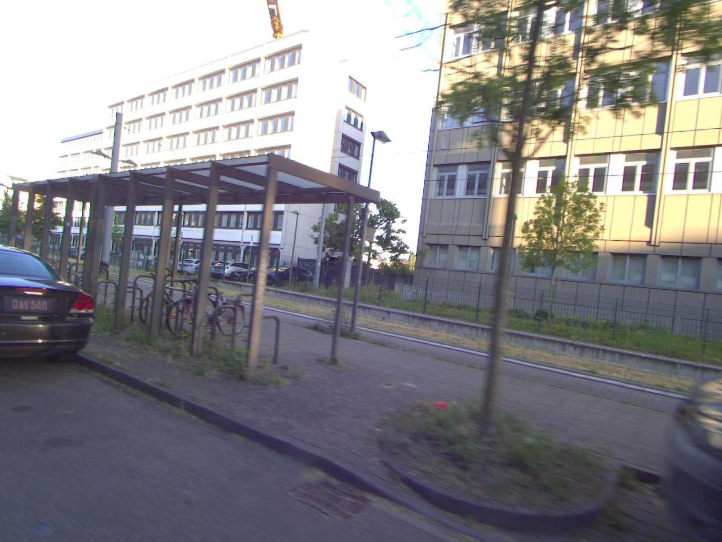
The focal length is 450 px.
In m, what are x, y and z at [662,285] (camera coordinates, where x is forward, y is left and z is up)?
(23.67, -15.32, -0.72)

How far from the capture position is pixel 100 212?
831cm

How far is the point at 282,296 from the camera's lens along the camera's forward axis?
76.7 ft

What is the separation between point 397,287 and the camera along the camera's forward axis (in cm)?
2907

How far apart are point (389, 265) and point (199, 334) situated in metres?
30.2

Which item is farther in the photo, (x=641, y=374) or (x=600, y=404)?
(x=641, y=374)

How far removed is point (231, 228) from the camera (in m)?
48.2

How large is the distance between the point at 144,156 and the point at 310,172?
6291 cm

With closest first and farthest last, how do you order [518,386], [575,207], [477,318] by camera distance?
[518,386] < [575,207] < [477,318]

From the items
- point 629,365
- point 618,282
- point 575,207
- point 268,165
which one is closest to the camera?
point 268,165

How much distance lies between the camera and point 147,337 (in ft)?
23.6

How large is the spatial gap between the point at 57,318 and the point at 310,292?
21.8 m

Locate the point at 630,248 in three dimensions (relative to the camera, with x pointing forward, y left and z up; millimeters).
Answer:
(24376, -14137, 1136)

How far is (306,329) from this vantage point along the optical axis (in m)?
10.6

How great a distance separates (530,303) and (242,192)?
22707 mm

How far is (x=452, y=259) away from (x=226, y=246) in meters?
28.0

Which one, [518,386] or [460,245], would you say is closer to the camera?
[518,386]

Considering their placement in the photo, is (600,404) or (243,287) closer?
(600,404)

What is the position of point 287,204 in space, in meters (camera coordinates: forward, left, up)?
(8.64, 1.45, 1.25)

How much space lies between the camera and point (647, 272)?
23.9 metres

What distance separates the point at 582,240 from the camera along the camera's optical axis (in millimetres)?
20771

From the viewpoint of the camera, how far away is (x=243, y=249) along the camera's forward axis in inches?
1831

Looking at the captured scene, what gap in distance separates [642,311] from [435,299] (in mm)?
10631
